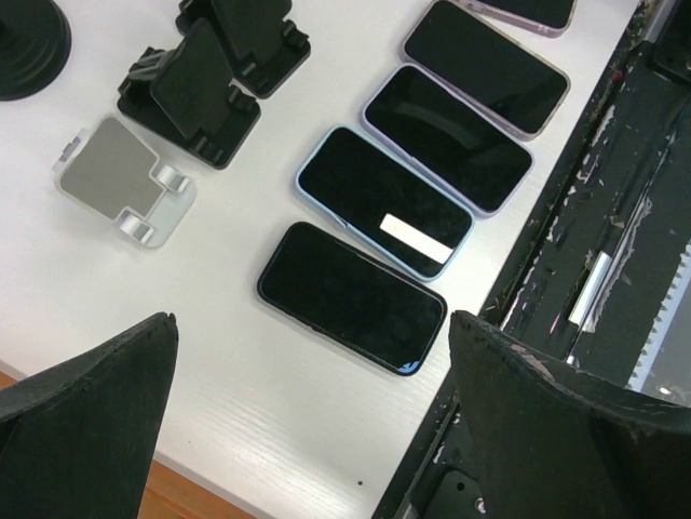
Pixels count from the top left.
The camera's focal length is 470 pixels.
- width of the small black stand located at x=180, y=100 in scene: 4.1in.
- width of the phone located at x=349, y=296 in scene: 2.9in.
